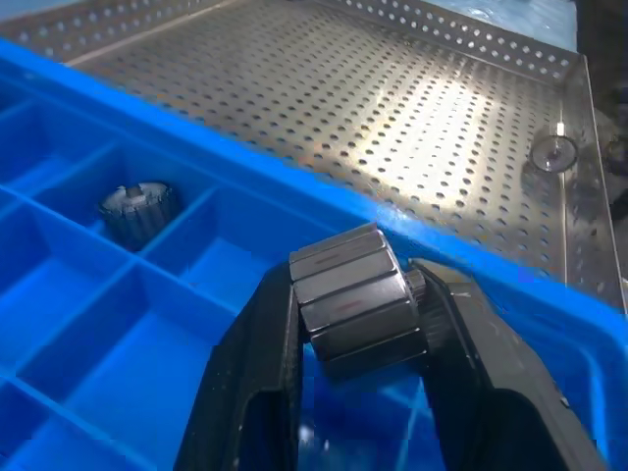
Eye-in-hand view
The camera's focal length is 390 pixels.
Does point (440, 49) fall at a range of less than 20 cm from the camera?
No.

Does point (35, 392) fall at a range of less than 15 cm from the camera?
Yes.

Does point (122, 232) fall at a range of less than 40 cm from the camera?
Yes.

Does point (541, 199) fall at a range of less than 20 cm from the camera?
No.

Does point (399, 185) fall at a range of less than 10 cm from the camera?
No.

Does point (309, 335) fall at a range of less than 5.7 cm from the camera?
No.

